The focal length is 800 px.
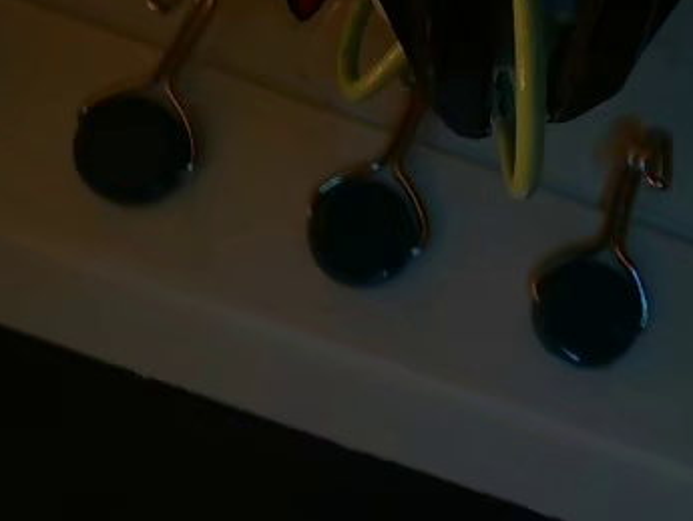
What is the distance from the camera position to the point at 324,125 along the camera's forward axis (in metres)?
0.134

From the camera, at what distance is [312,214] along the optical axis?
13.4cm

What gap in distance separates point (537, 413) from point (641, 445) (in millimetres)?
19

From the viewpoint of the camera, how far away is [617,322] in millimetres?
132

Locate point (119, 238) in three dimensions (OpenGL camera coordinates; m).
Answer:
(-0.037, 0.004, -0.136)

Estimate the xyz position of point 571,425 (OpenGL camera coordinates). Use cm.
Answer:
(3.8, -2.8, -13.4)

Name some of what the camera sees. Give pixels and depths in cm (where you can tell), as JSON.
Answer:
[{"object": "hook", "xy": [388, 176], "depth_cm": 13.2}, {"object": "key ring", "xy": [521, 103]}]

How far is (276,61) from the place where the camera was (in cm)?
13.4

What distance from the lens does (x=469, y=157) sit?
0.134 metres

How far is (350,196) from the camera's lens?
0.132 meters

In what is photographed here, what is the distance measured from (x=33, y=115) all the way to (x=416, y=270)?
6.8cm

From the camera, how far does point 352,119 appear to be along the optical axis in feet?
0.440

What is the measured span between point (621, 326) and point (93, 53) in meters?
0.099

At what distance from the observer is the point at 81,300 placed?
13.8 cm
